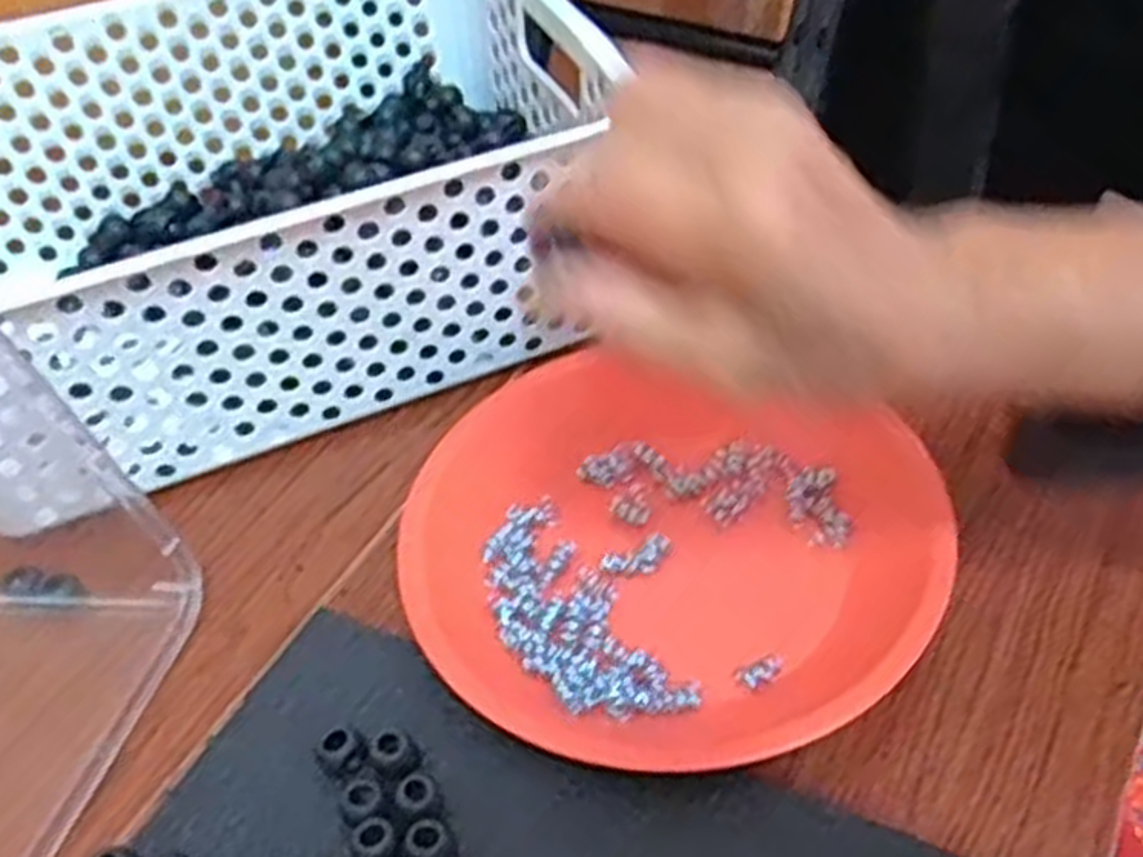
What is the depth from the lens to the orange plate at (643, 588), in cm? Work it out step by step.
Edges: (396, 560), (959, 560)
Actual size parallel to the image plane ≈ 20.9 cm
Apparent size = 959 - 396 = 563 px
Focal length ≈ 1120 px
Depth = focal length × actual size / apparent size = 1120 × 20.9 / 563 = 41.6 cm
